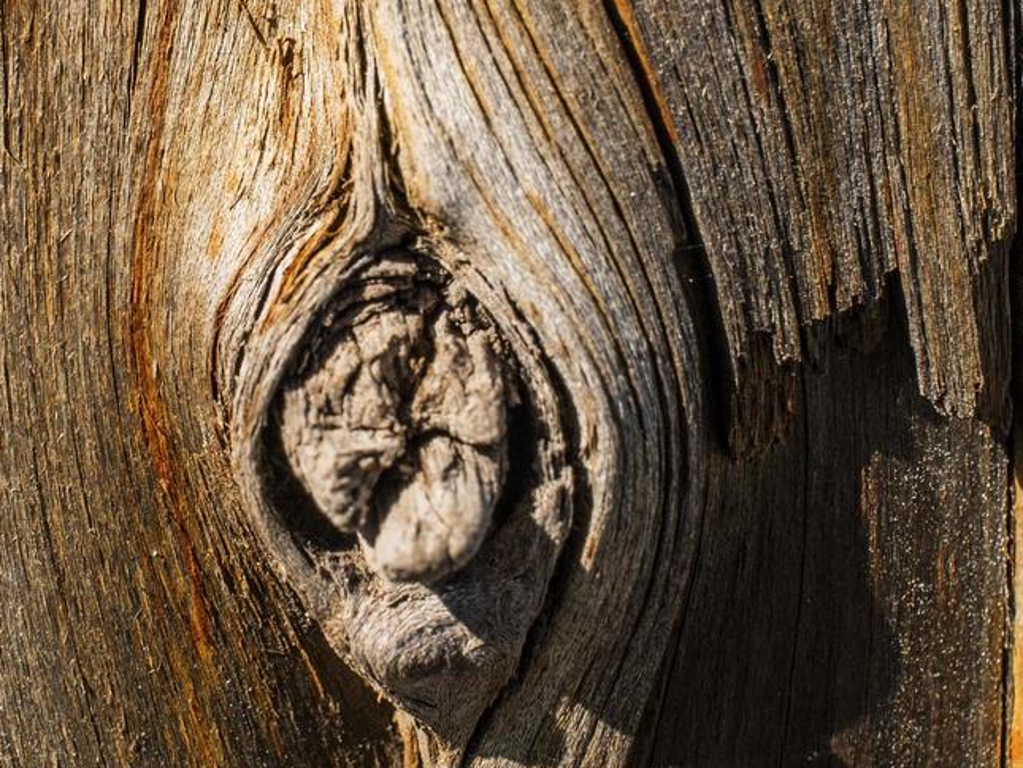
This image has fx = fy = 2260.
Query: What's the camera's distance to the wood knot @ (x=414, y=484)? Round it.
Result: 8 inches
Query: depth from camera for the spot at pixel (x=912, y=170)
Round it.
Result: 8 inches
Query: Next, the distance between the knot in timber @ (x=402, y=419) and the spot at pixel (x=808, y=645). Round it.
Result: 2 inches
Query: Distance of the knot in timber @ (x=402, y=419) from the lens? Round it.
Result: 8 inches
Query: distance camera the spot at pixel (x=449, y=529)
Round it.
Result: 8 inches
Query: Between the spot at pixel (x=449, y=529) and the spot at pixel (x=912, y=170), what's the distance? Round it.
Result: 2 inches
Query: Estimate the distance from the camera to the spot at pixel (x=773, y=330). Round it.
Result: 8 inches
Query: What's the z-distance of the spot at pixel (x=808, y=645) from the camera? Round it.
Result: 8 inches
